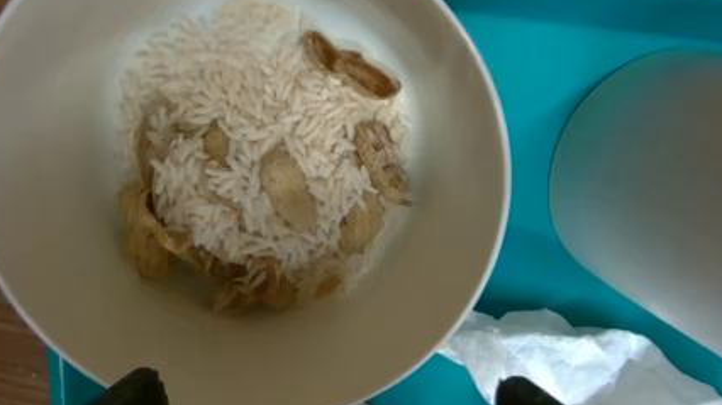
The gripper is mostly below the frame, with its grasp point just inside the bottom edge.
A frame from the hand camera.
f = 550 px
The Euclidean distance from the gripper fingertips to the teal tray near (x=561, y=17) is 12.1 centimeters.
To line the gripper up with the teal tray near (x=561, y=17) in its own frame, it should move 6.4 centimeters right and 5.1 centimeters up.
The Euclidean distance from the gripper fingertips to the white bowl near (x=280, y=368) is 5.9 centimeters.
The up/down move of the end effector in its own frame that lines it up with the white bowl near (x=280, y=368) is 3.5 centimeters down.
